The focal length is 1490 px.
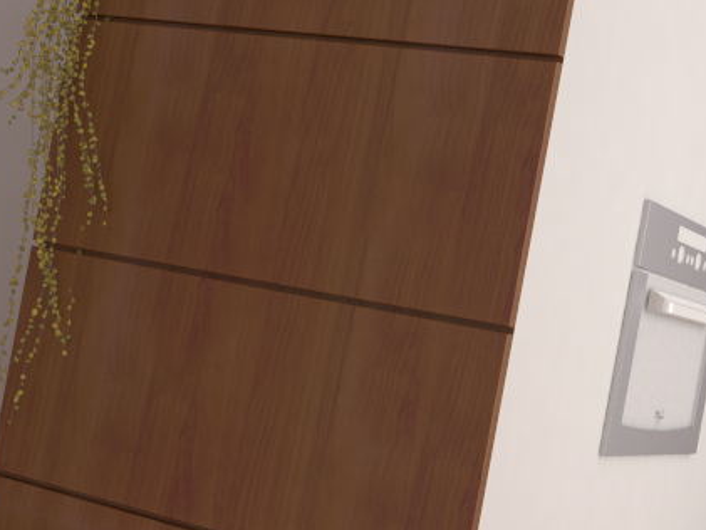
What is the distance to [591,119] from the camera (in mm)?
2310

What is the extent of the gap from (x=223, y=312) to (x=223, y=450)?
8.6 inches

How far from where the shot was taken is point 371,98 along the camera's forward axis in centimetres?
229

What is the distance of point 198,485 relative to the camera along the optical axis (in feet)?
7.75

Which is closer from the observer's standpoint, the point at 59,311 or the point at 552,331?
the point at 552,331

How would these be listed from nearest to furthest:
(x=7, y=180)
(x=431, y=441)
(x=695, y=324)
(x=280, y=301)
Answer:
1. (x=431, y=441)
2. (x=280, y=301)
3. (x=695, y=324)
4. (x=7, y=180)

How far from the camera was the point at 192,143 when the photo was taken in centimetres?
244

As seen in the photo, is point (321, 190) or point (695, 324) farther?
point (695, 324)

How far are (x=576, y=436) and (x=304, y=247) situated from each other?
0.57 meters

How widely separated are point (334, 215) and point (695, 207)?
0.90m

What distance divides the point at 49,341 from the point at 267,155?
51 cm

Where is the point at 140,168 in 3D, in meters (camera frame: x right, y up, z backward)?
(-0.36, 0.16, -2.48)

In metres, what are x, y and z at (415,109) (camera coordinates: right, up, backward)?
(0.09, 0.23, -2.25)

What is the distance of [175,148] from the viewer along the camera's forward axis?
8.05ft

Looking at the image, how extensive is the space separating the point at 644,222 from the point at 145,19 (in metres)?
0.93

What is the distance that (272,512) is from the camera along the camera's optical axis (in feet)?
7.53

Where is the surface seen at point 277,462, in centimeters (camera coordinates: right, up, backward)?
(-12, -30, -230)

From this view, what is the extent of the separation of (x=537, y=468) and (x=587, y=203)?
0.43 metres

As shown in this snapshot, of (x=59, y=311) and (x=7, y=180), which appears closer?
(x=59, y=311)

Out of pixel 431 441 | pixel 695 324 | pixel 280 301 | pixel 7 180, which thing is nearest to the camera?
pixel 431 441

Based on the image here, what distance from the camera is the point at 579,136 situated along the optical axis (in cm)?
228

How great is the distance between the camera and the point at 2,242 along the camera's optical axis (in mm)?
5235

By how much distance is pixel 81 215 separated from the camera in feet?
8.29
